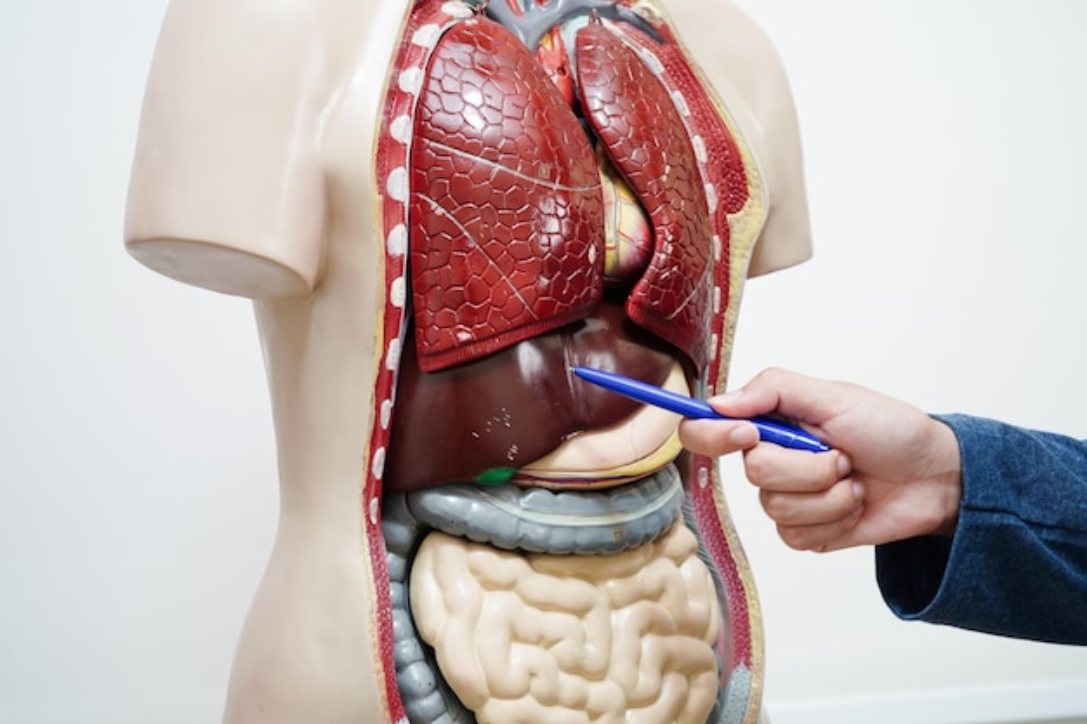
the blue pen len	138 millimeters
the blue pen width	9 millimeters
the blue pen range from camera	978 millimeters
